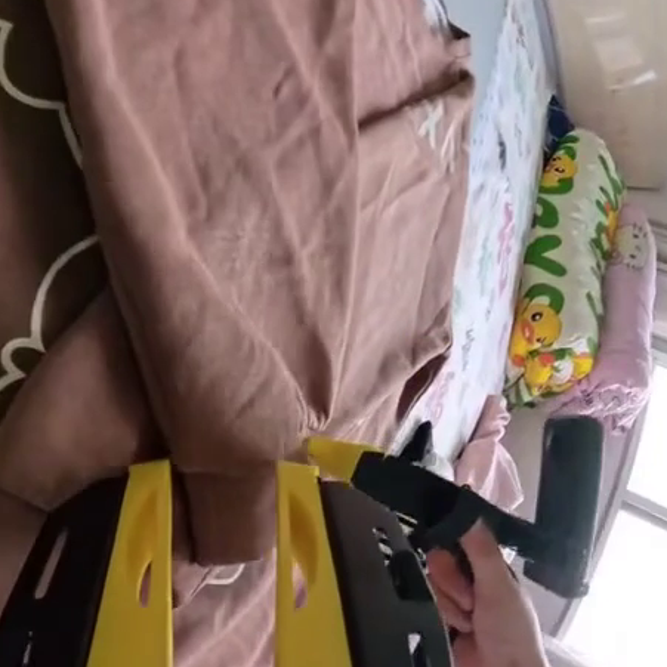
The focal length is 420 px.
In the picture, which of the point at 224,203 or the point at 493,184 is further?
the point at 493,184

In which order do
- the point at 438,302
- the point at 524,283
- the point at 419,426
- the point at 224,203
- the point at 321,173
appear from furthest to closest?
the point at 524,283 > the point at 419,426 > the point at 438,302 > the point at 321,173 > the point at 224,203

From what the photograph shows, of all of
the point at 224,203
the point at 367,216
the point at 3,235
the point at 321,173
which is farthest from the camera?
the point at 367,216

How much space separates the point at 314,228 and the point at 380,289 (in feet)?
0.411

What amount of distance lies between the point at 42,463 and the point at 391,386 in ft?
0.944

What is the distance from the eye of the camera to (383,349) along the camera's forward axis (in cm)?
35.3

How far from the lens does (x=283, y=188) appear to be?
0.198 m

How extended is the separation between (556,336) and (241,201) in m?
1.307

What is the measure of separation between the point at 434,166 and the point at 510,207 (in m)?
0.591

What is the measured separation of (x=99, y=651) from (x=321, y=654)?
40mm

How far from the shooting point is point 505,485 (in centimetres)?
94.8

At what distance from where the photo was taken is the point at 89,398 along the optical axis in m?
0.117

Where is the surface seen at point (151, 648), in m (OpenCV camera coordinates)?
(-0.029, 0.052, 0.051)

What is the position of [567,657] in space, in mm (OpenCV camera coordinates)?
(955, 1045, 1121)

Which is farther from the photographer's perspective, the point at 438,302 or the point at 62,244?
the point at 438,302

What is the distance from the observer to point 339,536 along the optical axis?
0.086 meters

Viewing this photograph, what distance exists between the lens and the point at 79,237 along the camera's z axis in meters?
0.126

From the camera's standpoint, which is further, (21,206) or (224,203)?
(224,203)

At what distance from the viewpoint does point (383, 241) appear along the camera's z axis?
12.86 inches

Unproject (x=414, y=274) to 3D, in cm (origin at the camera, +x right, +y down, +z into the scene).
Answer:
(7.4, -5.5, 39.1)

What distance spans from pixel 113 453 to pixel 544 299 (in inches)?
53.74

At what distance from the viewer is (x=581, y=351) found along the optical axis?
1.265 metres

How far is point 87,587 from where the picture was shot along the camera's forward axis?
0.059 meters
